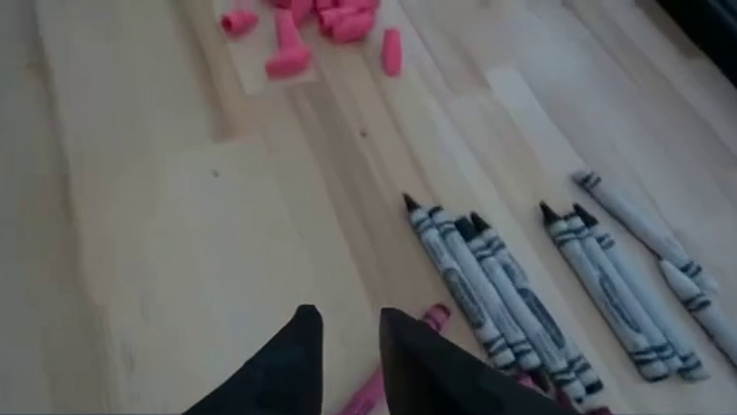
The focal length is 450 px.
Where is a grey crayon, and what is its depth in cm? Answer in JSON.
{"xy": [652, 368], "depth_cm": 18.7}
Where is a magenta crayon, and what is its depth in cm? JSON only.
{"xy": [367, 399], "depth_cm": 17.6}
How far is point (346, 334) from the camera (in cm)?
18.7
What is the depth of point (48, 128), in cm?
21.5
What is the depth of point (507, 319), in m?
0.19
